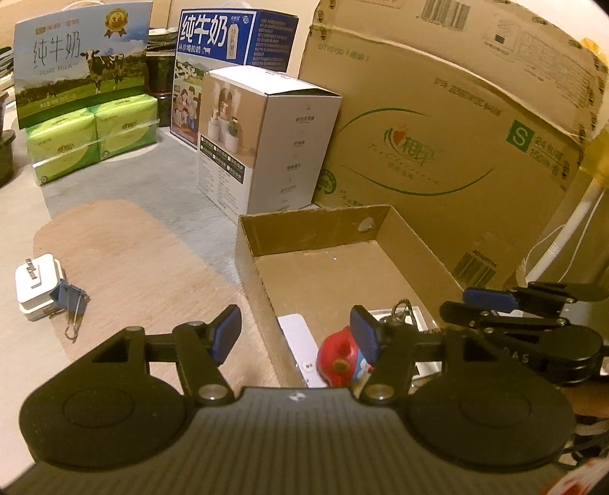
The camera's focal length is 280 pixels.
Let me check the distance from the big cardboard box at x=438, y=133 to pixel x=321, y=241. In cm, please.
20.0 cm.

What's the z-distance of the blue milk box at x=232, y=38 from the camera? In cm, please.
34.2 cm.

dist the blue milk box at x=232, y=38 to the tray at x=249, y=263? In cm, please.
34.2 cm.

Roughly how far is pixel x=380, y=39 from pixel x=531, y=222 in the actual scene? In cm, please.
29.1 cm.

